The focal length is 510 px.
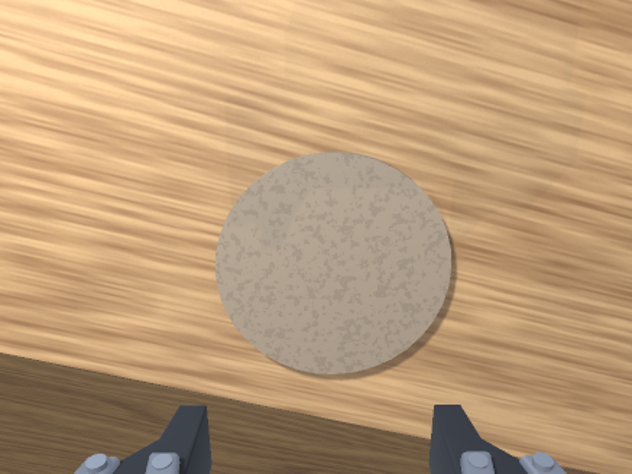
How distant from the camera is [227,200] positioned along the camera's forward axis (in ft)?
0.654

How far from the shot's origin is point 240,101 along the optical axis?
188mm

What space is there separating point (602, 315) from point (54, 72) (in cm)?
23.7

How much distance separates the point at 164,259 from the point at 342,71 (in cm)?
10.1

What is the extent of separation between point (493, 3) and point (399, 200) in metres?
0.077

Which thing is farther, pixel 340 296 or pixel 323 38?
pixel 340 296

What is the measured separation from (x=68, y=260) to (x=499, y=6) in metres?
0.189

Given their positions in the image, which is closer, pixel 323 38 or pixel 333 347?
pixel 323 38

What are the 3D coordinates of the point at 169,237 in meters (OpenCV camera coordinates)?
(-0.058, 0.000, 0.204)

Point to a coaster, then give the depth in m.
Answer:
(333, 263), 0.204 m

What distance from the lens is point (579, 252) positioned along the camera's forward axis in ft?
0.682

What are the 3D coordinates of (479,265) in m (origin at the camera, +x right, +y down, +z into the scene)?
(0.067, 0.012, 0.209)

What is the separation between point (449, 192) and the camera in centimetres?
20.0

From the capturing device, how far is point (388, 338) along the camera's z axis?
0.704 feet

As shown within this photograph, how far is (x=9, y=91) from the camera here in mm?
186

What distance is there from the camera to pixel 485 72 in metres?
0.186

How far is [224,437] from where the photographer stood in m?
1.165
